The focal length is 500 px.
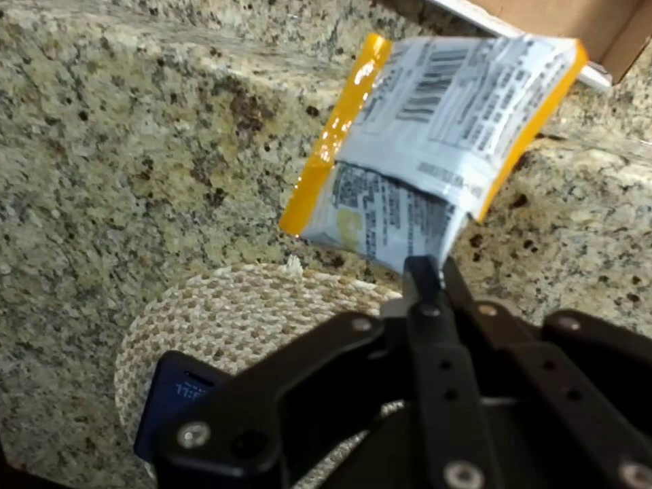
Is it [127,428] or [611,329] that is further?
[127,428]

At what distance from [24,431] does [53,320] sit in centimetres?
17.1

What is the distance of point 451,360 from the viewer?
0.326 feet

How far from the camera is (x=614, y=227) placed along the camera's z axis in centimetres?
29.3

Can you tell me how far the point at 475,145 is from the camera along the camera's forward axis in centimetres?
14.3

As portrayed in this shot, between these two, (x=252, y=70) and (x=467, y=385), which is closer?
(x=467, y=385)

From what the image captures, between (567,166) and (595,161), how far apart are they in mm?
17

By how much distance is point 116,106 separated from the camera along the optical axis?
1.077 ft

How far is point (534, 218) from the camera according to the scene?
0.30 m

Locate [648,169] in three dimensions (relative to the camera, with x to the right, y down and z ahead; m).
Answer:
(0.187, -0.043, 0.281)

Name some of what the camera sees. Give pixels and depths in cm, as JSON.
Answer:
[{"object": "placemat", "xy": [212, 318], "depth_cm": 39.3}, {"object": "phone", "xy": [170, 390], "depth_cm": 42.2}, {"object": "held sachet", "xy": [449, 123], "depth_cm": 15.1}]

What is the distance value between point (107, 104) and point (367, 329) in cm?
28.1

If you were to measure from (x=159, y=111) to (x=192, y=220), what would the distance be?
0.08 meters

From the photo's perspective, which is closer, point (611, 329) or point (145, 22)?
point (611, 329)

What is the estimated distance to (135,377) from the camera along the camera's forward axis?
0.44 meters

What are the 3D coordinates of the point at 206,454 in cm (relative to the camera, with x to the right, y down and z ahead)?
(-2.0, 3.4, 8.2)

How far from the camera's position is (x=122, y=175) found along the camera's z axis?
353 millimetres

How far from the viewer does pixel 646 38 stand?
31.5cm
